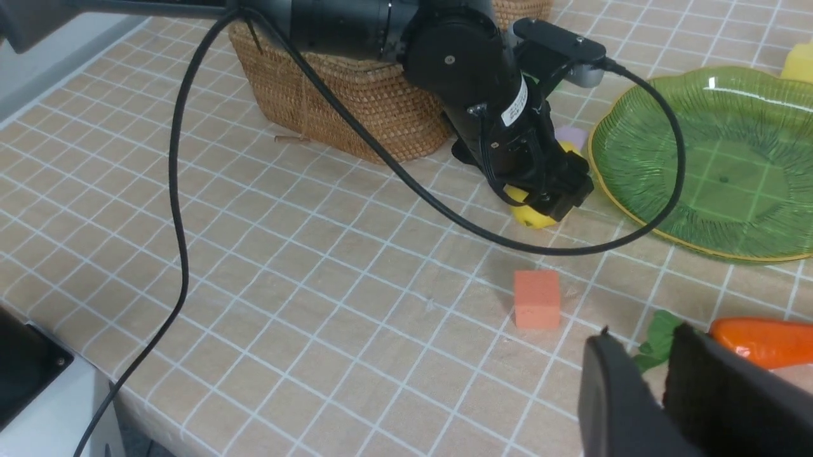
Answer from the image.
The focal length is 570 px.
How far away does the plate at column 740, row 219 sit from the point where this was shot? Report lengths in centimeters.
52.0
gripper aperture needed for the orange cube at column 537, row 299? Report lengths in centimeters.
3.6
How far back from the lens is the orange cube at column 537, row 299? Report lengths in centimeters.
46.0
